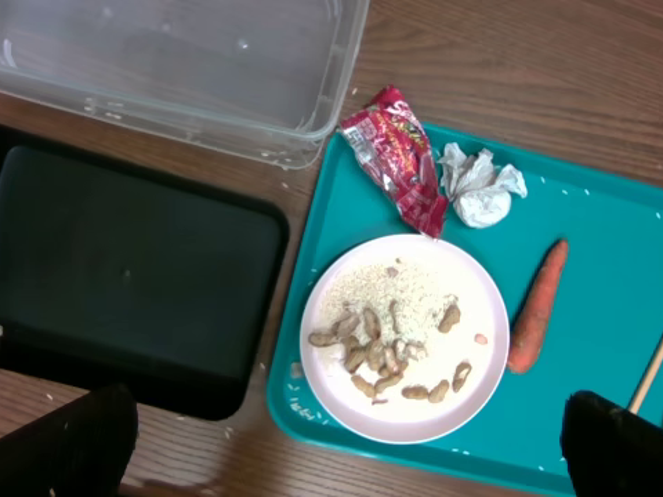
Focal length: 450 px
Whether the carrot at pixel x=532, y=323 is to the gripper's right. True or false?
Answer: true
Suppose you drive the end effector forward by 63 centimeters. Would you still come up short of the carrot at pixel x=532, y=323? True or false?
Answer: false
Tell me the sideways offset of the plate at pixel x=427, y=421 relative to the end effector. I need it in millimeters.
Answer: 70 millimeters right
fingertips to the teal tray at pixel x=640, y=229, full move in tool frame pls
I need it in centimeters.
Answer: 28.0 centimeters right; 10.0 centimeters down; 32.5 centimeters forward
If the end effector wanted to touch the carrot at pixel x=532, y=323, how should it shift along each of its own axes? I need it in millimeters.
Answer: 162 millimeters right; 163 millimeters down; 259 millimeters forward
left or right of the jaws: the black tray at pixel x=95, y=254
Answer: left
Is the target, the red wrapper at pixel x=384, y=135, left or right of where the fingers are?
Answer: right
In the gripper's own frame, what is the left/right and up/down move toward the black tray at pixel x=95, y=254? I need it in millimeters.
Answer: 226 millimeters left; 105 millimeters down
